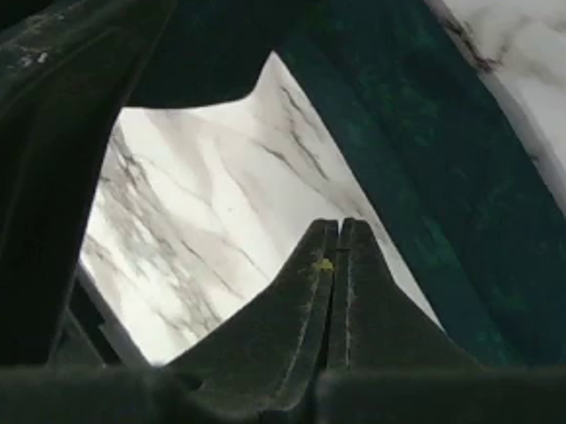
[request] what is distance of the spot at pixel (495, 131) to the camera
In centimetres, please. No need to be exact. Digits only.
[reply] 18
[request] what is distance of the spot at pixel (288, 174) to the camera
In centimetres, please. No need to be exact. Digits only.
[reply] 24
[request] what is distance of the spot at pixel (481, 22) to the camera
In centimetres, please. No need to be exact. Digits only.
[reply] 17
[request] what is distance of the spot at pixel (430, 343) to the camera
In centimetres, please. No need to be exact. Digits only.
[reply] 9
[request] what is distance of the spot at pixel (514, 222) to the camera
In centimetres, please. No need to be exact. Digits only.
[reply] 18
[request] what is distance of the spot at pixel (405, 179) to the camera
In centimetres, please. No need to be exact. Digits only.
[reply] 20
